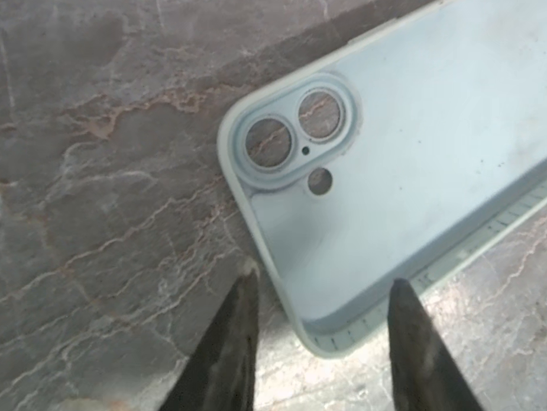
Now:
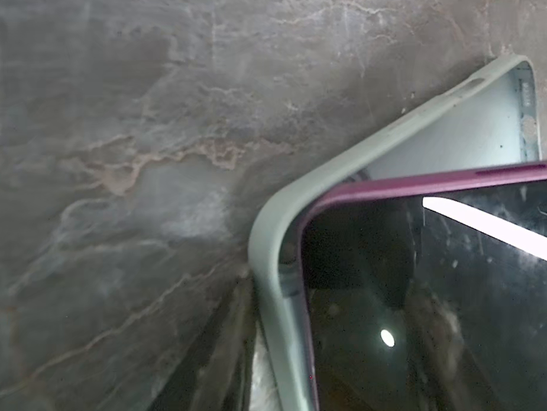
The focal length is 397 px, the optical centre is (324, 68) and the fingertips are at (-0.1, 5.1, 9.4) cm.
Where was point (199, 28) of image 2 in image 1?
[145, 4]
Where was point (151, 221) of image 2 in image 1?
[132, 157]
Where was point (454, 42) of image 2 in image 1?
out of view
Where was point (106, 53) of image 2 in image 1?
[75, 37]
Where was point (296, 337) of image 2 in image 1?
[262, 236]
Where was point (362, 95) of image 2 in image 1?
[329, 30]
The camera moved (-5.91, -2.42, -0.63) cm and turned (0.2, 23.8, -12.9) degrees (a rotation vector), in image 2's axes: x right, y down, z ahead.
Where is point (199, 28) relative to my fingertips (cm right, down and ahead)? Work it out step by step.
Same point in image 1: (145, 4)
Lens distortion: small
With the camera's turn undone = (145, 4) rotated by (-0.2, -23.8, 12.9) degrees = (-86, -91)
Disparity in x = -86 - 199 = -285 px
Pixels from centre = -86 - 324 = -410 px
Depth = (focal length · move right - pixels from centre · move ahead) / disparity = (397 · (-5.91) - (-410) · (-0.63)) / (-285) = (-2346.27 - 258.3) / (-285) = -2604.57 / (-285) = 9.1 cm
Right of the camera = (x - centre x) · depth / focal length = (199 - 324) · 9.1 / 397 = -2.9 cm
Down from the camera = (y - centre y) · depth / focal length = (28 - 68) · 9.1 / 397 = -0.9 cm
Offset = (right, down, depth) - fingertips = (-2.9, -0.9, 9.1) - (-0.1, 5.1, 9.4) = (-2.8, -6.0, -0.3) cm
If I closed now, would that point be between the fingertips? no
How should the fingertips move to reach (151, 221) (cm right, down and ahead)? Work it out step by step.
Same point in image 1: (132, 157)
Lens distortion: small
With the camera's turn undone = (132, 157) rotated by (-0.2, -23.8, 12.9) degrees = (-167, 108)
Disparity in x = -167 - 151 = -318 px
Pixels from centre = -167 - 324 = -491 px
Depth = (focal length · move right - pixels from centre · move ahead) / disparity = (397 · (-5.91) - (-491) · (-0.63)) / (-318) = (-2346.27 - 309.33) / (-318) = -2655.6 / (-318) = 8.4 cm
Right of the camera ≈ -3.7 cm
Down from the camera ≈ 3.0 cm
Offset = (right, down, depth) - fingertips = (-3.7, 3.0, 8.4) - (-0.1, 5.1, 9.4) = (-3.6, -2.1, -1.0) cm
If I closed now, would that point be between the fingertips? no
